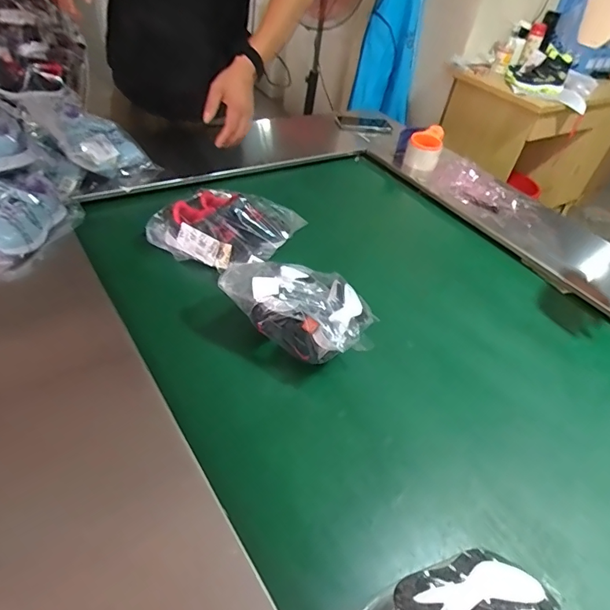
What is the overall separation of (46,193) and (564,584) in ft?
2.998

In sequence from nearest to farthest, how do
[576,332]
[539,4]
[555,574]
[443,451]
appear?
[555,574]
[443,451]
[576,332]
[539,4]

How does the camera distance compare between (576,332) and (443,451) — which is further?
(576,332)

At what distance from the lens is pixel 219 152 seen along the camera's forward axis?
1.372m

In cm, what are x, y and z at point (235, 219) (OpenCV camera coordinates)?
(-12.5, -15.5, 82.2)

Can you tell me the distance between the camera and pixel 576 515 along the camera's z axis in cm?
56.3

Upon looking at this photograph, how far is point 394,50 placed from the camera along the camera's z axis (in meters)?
2.138

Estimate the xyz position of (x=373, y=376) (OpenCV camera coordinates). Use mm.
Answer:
(101, 106, 670)

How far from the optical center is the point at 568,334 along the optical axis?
794 millimetres

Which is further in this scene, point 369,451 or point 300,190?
point 300,190

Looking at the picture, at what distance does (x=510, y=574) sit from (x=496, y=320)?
45.3cm

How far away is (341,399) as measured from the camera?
2.100ft

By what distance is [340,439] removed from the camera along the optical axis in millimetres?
595

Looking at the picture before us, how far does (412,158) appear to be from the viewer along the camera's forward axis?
3.912 ft

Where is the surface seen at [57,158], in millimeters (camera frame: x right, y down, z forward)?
(-498, -294, 912)

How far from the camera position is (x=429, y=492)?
1.822ft

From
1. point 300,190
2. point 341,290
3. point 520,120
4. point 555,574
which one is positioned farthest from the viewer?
point 520,120

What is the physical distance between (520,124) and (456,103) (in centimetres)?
33.2

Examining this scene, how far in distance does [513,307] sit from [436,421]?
32.7 cm

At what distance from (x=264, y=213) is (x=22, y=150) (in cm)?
42.7

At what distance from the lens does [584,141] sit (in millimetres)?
2141

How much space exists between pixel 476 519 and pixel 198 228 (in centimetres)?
60.2

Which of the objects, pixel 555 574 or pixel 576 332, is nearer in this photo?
pixel 555 574
